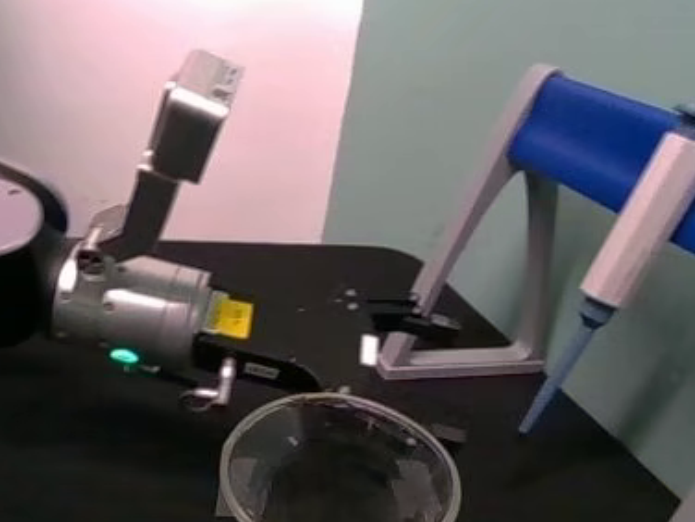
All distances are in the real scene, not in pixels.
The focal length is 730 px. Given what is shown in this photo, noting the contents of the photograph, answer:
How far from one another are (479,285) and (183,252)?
32.2 cm

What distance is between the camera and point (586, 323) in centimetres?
44.7

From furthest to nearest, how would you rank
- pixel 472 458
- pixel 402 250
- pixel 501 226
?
pixel 402 250, pixel 501 226, pixel 472 458

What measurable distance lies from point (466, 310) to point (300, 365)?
0.436m

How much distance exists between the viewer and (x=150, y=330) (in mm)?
372

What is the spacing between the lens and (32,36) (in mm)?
931

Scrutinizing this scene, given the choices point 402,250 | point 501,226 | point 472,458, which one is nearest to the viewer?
point 472,458

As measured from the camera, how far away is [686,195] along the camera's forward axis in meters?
0.415

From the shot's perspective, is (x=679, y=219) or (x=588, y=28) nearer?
(x=679, y=219)

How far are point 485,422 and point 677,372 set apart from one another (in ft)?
0.484

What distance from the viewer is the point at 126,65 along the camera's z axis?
987 mm

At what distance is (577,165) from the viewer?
1.669 feet

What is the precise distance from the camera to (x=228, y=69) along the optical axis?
0.298m

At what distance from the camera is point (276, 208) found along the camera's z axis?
45.57 inches

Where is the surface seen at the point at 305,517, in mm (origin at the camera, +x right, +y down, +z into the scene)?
(-10, 62, 175)

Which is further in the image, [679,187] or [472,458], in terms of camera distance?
[472,458]

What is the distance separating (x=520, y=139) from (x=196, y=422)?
1.045ft

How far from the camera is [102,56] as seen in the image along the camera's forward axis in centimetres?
97.1

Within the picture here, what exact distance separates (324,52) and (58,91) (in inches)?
15.11

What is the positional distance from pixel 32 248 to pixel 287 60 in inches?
29.99

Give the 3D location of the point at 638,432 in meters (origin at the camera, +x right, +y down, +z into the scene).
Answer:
(0.230, 0.136, 0.595)

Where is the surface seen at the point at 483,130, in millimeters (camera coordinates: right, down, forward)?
(144, -140, 795)

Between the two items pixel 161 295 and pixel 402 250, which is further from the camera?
pixel 402 250
